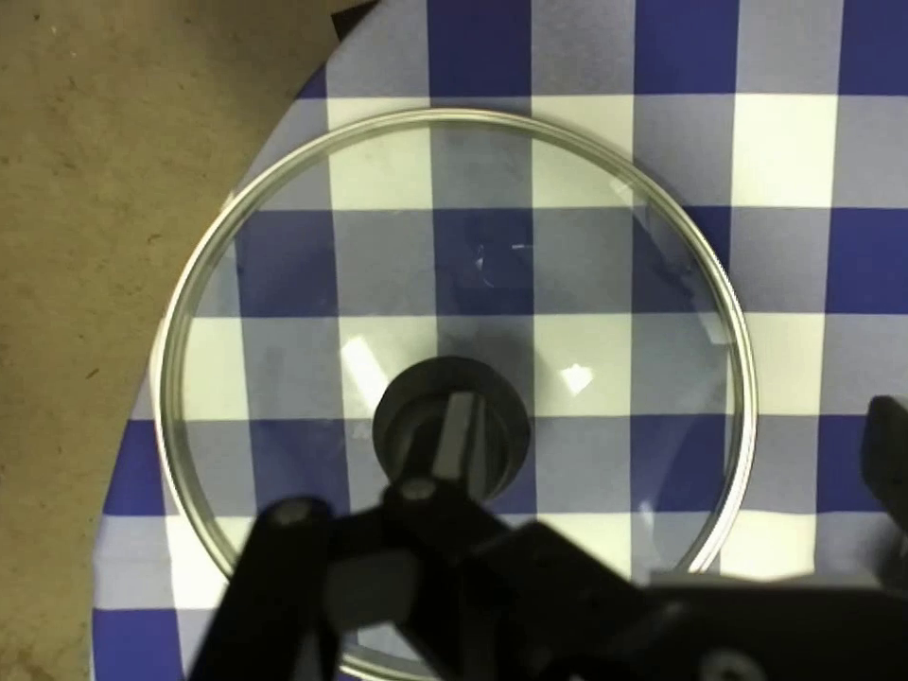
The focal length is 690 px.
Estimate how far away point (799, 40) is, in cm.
27.2
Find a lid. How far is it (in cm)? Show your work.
Pixel: (577, 255)
Edges: (163, 339), (748, 347)
Size in the image = sqrt((748 - 163)^2 + (347 - 339)^2) = 585 px
Actual size ≈ 24.0 cm
Distance = focal length * actual size / size in the image = 690 * 24.0 / 585 = 28.3 cm
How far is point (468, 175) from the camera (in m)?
0.28
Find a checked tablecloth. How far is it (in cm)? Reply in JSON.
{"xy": [879, 265], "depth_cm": 28.6}
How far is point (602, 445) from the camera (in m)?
0.30
